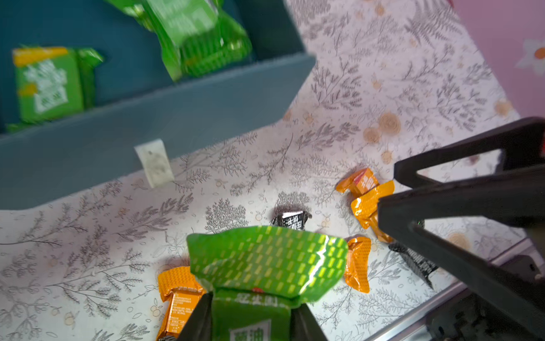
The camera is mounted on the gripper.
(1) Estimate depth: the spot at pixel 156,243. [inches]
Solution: 10.0 in
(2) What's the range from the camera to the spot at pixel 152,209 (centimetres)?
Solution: 26.3 cm
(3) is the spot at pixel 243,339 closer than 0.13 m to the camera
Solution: yes
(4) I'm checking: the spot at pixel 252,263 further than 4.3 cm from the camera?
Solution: yes
